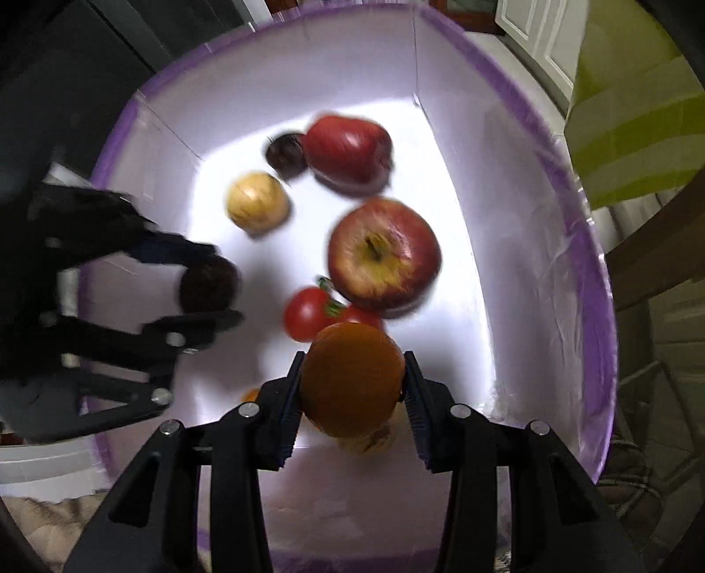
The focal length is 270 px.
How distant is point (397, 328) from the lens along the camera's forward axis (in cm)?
19.8

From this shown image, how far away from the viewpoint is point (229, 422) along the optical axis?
0.222 feet

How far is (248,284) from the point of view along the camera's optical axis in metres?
0.223

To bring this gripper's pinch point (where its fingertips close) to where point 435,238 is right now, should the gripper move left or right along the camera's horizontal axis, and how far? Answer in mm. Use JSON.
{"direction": "right", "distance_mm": 46}

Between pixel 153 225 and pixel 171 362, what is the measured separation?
0.080 m

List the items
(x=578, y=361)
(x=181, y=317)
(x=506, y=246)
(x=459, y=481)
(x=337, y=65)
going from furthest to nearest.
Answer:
1. (x=337, y=65)
2. (x=506, y=246)
3. (x=181, y=317)
4. (x=578, y=361)
5. (x=459, y=481)

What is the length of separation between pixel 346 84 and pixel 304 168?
0.099 meters

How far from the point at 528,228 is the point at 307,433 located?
0.209 m

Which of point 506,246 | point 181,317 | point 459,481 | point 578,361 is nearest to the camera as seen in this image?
point 459,481

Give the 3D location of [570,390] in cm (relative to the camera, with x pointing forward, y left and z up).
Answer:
(8.8, -9.8, -4.4)

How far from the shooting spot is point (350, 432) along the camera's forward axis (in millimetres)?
87

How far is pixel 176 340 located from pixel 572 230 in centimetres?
17.5

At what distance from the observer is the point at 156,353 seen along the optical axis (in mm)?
89

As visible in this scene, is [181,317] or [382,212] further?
[382,212]

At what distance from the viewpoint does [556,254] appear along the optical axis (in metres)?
0.098

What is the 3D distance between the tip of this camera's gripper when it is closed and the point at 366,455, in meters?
0.084

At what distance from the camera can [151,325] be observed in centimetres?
9.4

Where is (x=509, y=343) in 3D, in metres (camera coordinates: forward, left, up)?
(0.159, -0.104, -0.033)

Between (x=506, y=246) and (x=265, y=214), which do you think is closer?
(x=506, y=246)

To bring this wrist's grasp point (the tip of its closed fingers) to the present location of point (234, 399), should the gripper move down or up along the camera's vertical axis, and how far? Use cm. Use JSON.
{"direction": "down", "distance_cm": 5.6}

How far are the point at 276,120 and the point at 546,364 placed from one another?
1.018 ft

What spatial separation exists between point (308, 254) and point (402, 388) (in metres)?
0.148

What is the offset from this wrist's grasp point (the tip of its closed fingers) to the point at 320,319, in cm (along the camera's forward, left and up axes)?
(5.3, 2.3, 1.9)

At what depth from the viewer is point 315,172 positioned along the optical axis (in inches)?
8.36

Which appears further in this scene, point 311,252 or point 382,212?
point 311,252

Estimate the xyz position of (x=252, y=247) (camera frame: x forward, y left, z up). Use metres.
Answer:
(0.228, 0.090, 0.041)

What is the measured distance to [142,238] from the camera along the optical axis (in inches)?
4.44
